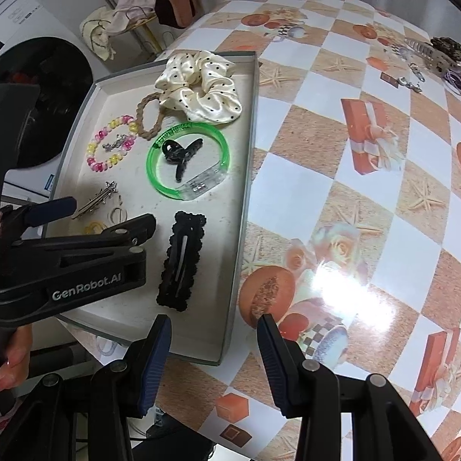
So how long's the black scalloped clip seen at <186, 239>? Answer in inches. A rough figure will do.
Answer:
3
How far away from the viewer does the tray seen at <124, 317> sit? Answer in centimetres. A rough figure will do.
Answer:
21
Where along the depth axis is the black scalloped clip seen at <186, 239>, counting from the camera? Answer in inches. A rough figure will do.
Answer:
8
